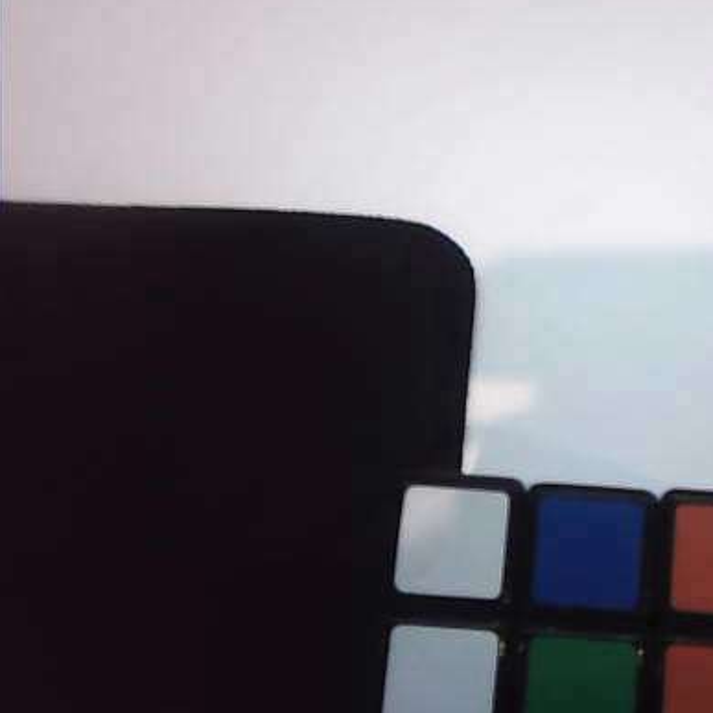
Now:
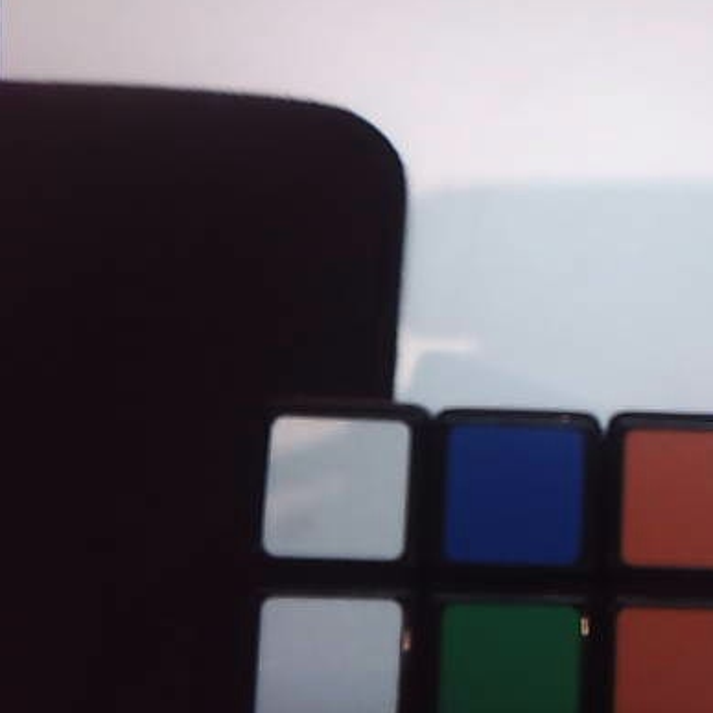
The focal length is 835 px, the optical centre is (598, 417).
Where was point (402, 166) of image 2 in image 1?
[473, 271]
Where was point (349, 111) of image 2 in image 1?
[428, 226]
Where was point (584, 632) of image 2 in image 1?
[640, 664]
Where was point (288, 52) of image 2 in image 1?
[377, 176]
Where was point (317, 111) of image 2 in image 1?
[401, 226]
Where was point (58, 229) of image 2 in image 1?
[184, 327]
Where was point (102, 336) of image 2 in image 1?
[219, 416]
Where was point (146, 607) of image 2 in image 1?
[252, 650]
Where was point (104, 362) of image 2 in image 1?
[220, 438]
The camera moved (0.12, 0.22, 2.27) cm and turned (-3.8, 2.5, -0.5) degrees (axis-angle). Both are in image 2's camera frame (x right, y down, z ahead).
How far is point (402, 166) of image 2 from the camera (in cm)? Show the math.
In image 1: (473, 271)
Lens distortion: small
Corrected for the turn = (473, 271) rotated by (3.8, -2.5, 0.5) degrees = (435, 211)
Shift in y = 211 - 166 = 45 px
Pixels from centre = 211 - 417 = -206 px
Depth = (focal length × move down - pixels from centre × move ahead) / shift = (835 × 0.22 - (-206) × 2.27) / 45 = (183.7 - (-467.62)) / 45 = 651.32 / 45 = 14.5 cm
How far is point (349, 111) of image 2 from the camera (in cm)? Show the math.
In image 1: (428, 226)
Lens distortion: small
Corrected for the turn = (428, 226) rotated by (3.8, -2.5, 0.5) degrees = (388, 163)
Shift in y = 163 - 111 = 52 px
Pixels from centre = 163 - 417 = -254 px
Depth = (focal length × move down - pixels from centre × move ahead) / shift = (835 × 0.22 - (-254) × 2.27) / 52 = (183.7 - (-576.58)) / 52 = 760.28 / 52 = 14.6 cm
